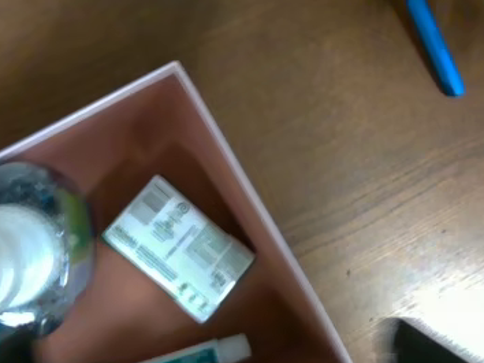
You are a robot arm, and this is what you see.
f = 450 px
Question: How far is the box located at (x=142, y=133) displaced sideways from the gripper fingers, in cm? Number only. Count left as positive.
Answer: +5

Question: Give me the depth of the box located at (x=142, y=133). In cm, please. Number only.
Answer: 31

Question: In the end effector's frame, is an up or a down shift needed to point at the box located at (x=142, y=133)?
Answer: down

